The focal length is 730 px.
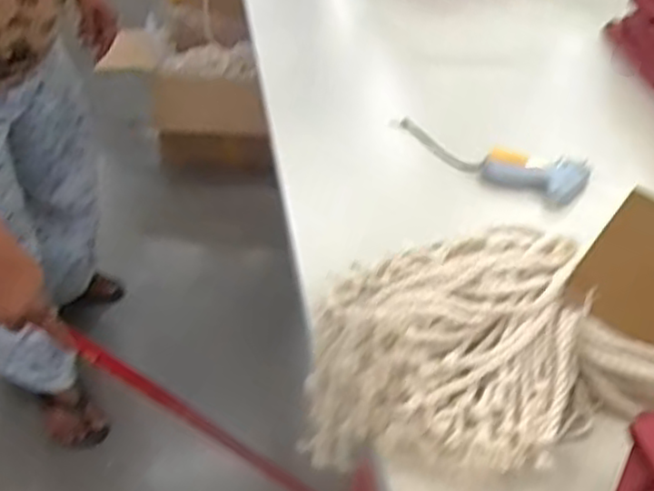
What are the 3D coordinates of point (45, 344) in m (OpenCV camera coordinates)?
(-0.519, 0.183, 1.404)

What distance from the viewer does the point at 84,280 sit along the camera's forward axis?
160.7cm

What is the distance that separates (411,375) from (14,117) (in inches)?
35.54

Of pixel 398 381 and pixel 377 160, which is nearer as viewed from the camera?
pixel 398 381

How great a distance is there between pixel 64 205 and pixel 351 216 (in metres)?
0.679

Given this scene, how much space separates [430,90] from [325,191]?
355mm

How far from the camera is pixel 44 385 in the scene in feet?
4.902

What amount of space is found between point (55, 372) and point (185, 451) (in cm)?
37.4

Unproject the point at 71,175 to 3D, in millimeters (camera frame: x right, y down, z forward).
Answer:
(-489, -135, 1449)

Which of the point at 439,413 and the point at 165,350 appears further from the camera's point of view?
the point at 165,350

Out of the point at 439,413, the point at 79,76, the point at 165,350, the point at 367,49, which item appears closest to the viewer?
the point at 439,413

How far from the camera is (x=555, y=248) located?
1.757 ft

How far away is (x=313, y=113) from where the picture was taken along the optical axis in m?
1.681

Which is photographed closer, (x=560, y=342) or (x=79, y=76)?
(x=560, y=342)

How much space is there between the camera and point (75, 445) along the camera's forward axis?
53.80 inches

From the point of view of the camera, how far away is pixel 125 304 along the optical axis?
1.965m

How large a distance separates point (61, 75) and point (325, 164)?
65.0cm

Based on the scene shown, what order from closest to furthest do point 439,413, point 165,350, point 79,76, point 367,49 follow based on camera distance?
point 439,413 < point 79,76 < point 367,49 < point 165,350

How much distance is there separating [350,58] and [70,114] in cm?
60.1

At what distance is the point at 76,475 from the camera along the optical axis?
53.87 inches

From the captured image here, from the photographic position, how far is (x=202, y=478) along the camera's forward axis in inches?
49.22

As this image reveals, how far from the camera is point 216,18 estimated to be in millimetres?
2360

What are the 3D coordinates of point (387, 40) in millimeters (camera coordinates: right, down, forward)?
(138, -465, 1647)
